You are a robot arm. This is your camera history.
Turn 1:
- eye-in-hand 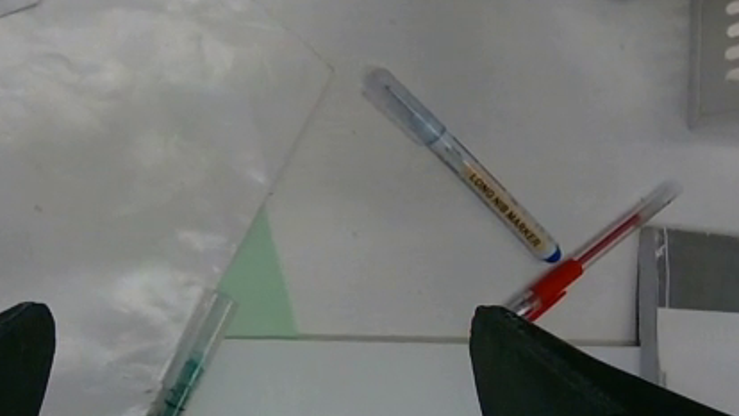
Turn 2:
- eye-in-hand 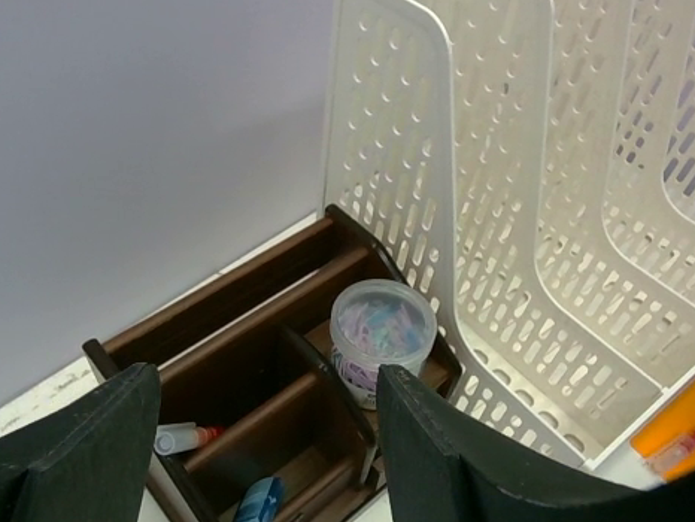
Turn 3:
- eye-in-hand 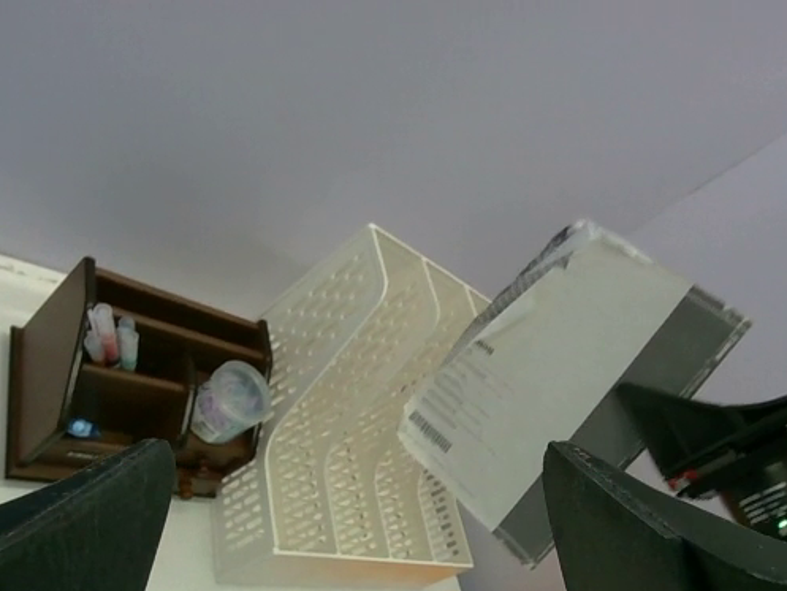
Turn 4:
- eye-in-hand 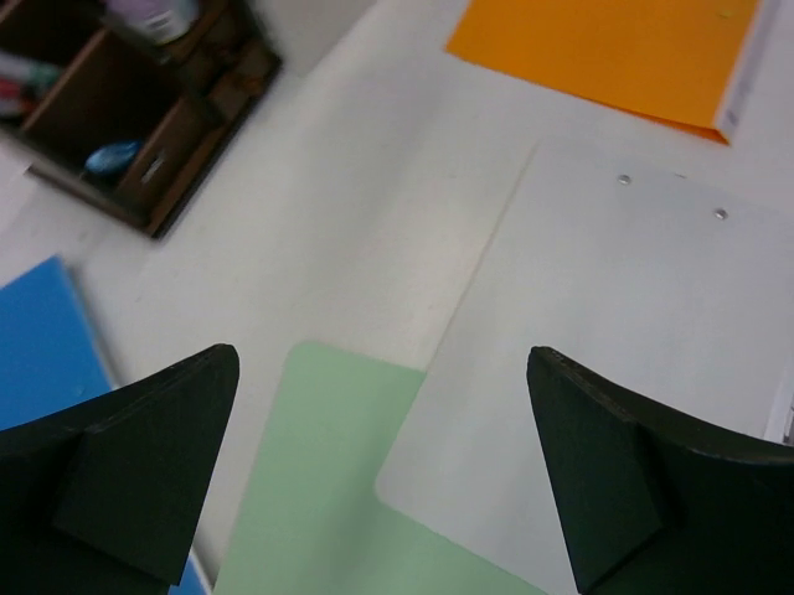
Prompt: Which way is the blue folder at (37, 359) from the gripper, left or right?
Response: left

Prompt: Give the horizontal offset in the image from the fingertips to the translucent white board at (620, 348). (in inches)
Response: right: 6.3 in

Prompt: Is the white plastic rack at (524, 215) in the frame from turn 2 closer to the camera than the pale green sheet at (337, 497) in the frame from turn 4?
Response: no

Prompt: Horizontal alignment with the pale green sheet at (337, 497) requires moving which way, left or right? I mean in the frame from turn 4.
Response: left

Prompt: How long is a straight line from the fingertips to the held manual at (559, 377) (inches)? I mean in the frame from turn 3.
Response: 14.9 in

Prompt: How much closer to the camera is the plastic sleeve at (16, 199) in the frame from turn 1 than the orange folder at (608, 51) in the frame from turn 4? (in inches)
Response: 6.1 in

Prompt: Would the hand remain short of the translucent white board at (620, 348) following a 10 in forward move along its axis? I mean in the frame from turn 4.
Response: no

